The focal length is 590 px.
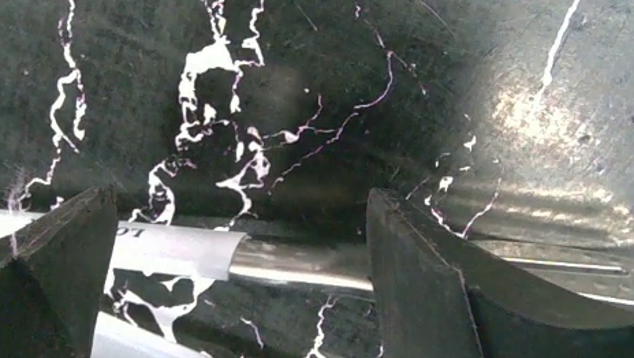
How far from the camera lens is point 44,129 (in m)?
0.180

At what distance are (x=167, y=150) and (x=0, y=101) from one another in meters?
0.057

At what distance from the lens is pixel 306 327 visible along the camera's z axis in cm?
19.8

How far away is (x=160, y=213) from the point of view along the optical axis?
187 mm

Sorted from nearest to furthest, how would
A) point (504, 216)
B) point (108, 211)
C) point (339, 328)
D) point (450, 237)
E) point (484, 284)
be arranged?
point (484, 284) → point (450, 237) → point (108, 211) → point (504, 216) → point (339, 328)

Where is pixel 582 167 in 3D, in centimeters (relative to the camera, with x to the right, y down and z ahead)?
(6.9, -0.3, 16.0)

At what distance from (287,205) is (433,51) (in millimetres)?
62

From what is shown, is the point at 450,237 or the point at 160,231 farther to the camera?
the point at 160,231

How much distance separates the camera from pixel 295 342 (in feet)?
0.661

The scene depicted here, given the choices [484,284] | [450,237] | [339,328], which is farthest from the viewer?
[339,328]

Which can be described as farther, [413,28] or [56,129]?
[56,129]

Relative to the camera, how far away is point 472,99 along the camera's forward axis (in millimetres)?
156

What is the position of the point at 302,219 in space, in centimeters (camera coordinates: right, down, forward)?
(-0.5, 1.2, 18.0)

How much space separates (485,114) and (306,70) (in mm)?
48

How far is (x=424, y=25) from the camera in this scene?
14.9cm

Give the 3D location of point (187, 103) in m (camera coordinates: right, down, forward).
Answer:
(-0.038, -0.022, 0.169)

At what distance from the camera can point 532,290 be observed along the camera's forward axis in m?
0.084

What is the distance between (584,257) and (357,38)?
87 mm

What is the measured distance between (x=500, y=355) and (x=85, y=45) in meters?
0.142

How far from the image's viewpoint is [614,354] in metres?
0.050

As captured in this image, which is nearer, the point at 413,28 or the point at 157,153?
the point at 413,28

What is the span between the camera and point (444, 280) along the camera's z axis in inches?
3.53
